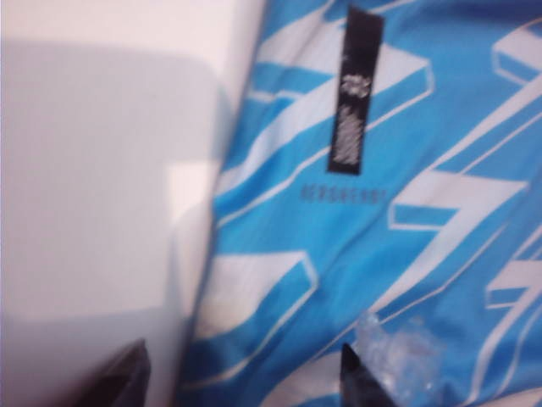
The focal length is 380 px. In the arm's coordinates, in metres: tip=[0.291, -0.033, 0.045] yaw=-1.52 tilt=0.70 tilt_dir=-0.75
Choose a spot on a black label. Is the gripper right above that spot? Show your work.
Black label: at (364, 27)
Spot straight below the gripper: (218, 338)
Gap right in the image ≈ 0.050 m
Gap up in the image ≈ 0.097 m
Image right, in the arm's axes = (cos(yaw), sin(yaw)) = (cos(-1.52), sin(-1.52)) = (0.051, -0.999)
Image up, in the arm's axes = (-sin(yaw), cos(yaw)) = (0.999, 0.051)
Move = gap right × image right + gap up × image up = 0.050 × (0.051, -0.999) + 0.097 × (0.999, 0.051) = (0.099, -0.045) m
Goal = tip + move = (0.291, -0.033) + (0.099, -0.045) = (0.390, -0.078) m
Length of the move = √(0.099² + (-0.045)²) = 0.109 m
Lined up (within 0.02 m)? 0.109 ≥ 0.02, so no
